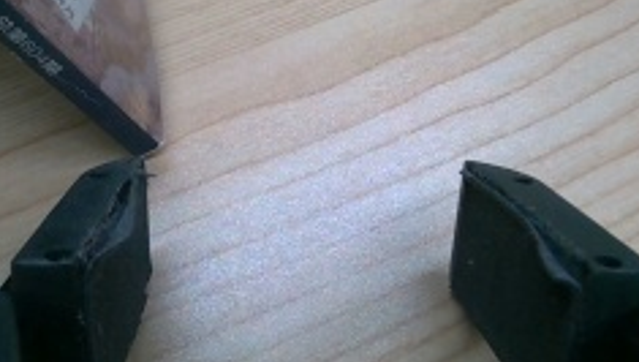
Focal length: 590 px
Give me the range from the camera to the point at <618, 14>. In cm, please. 15.7
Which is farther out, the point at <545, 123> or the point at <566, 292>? point at <545, 123>
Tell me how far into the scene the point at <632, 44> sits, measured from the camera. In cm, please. 15.2
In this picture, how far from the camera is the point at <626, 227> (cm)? 12.1
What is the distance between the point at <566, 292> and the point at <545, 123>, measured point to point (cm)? 7.2
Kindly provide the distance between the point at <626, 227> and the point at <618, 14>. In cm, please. 6.4
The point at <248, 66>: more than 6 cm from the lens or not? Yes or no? yes
